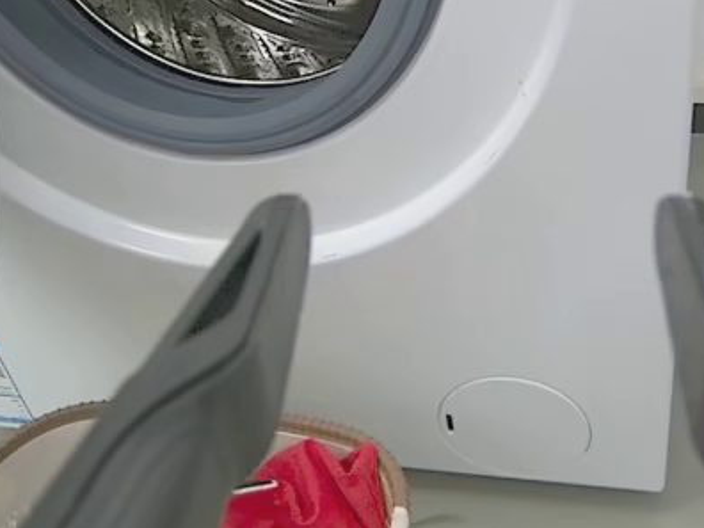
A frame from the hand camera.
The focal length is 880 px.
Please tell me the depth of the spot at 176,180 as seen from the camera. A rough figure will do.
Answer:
62 cm
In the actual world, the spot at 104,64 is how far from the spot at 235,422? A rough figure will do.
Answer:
58 cm
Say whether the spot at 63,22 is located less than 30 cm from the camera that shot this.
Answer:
No
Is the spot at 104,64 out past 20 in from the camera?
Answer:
Yes
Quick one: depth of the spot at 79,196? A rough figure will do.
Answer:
65 cm
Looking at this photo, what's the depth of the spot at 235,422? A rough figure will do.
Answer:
9 cm
